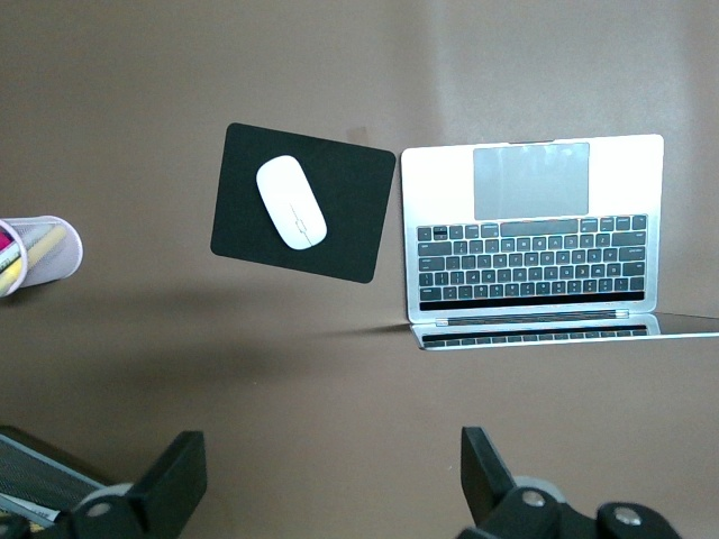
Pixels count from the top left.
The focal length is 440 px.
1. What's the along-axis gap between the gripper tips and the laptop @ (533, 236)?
Approx. 36.2 centimeters
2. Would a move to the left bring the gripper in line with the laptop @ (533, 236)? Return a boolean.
False
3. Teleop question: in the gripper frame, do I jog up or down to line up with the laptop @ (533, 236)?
Up
